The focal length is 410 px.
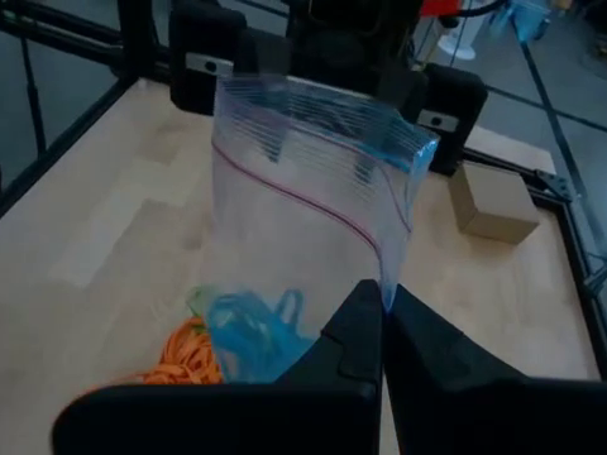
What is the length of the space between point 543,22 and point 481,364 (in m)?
4.82

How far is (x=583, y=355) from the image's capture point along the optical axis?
0.50 m

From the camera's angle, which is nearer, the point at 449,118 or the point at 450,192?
the point at 449,118

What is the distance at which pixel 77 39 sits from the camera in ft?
2.20

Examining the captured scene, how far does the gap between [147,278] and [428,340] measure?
1.387 ft

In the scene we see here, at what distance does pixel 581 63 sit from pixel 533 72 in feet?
2.81

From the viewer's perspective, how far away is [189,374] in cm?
36.6

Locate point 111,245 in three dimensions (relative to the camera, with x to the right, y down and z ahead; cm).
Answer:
(-20.8, 2.0, 46.3)

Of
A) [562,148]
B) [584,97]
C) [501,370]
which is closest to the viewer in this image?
[501,370]

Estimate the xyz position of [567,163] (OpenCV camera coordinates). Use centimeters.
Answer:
(161.9, -39.2, 237.4)

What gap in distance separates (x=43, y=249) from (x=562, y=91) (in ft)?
12.06

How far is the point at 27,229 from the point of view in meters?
0.46

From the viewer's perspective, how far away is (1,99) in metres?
0.80

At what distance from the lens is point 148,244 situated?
0.47m

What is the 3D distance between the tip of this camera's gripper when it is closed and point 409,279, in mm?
432

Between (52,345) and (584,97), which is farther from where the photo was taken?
(584,97)

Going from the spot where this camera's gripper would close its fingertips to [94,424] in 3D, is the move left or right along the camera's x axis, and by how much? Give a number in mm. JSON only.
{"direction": "left", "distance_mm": 39}

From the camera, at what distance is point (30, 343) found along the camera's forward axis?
15.09 inches

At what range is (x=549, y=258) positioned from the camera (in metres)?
0.61

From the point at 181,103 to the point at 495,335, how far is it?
1.464ft

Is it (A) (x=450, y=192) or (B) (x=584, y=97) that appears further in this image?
(B) (x=584, y=97)

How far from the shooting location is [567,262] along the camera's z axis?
2.000 feet

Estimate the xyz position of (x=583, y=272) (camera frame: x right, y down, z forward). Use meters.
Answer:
(0.421, 0.068, 0.578)

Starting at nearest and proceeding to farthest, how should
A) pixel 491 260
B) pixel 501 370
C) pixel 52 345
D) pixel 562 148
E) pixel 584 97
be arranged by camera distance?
pixel 501 370 < pixel 52 345 < pixel 491 260 < pixel 562 148 < pixel 584 97

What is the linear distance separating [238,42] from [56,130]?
58.5cm

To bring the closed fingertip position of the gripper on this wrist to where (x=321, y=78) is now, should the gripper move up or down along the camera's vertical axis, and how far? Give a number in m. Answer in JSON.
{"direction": "up", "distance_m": 0.111}

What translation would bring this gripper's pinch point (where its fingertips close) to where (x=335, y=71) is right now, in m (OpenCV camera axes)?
(0.000, -0.114, 0.142)
